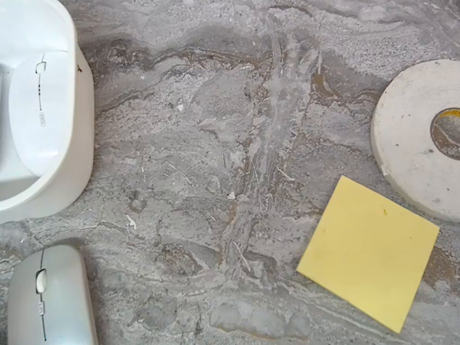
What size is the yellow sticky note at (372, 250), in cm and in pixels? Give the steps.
True size ≈ 7.6 cm
Opposite edges: (346, 301), (397, 204)
Apparent size = √((397 − 346)² + (301 − 204)²) = 110 px
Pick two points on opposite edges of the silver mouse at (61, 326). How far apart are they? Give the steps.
True size ≈ 5.8 cm
Opposite edges: (7, 335), (94, 321)
Apparent size = √((94 − 7)² + (335 − 321)²) = 88 px
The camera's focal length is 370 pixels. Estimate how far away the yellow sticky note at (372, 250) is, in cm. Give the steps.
Distance = focal length × true size / apparent size = 370 × 7.6 / 110 = 25.6 cm
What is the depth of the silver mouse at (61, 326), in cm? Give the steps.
Distance = focal length × true size / apparent size = 370 × 5.8 / 88 = 24.4 cm
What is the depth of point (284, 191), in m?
0.287
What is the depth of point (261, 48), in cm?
33.1
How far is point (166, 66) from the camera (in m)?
0.332
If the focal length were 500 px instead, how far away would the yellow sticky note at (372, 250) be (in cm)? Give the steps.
Distance = focal length × true size / apparent size = 500 × 7.6 / 110 = 34.5 cm
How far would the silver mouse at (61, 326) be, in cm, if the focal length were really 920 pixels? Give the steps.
Distance = focal length × true size / apparent size = 920 × 5.8 / 88 = 60.6 cm
